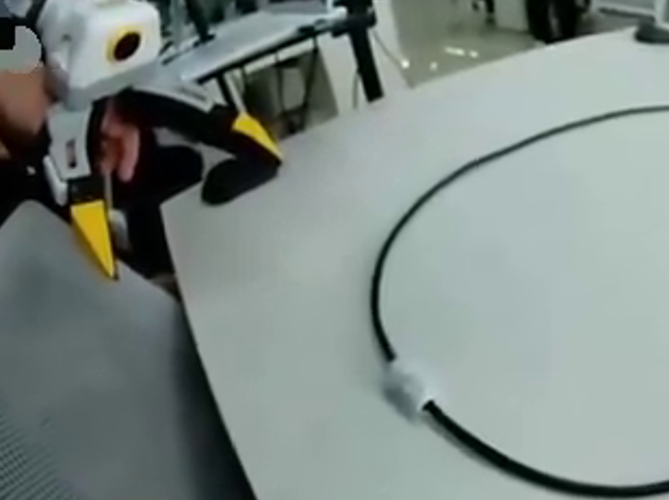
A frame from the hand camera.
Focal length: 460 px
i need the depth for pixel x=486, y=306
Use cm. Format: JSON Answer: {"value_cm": 29.0}
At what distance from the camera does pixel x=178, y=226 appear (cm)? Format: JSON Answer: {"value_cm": 52.2}
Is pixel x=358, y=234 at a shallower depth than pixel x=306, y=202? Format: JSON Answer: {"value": true}
